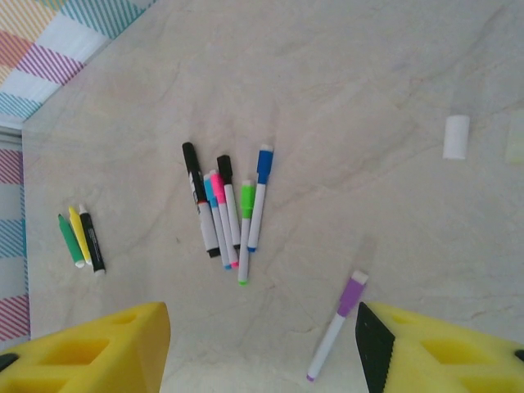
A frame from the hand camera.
- the purple-capped pen lateral side: Right.
- the purple-capped pen camera range: 27.5 centimeters.
- distance, fingertips to the white marker at pixel (266, 151): 25.3 centimeters.
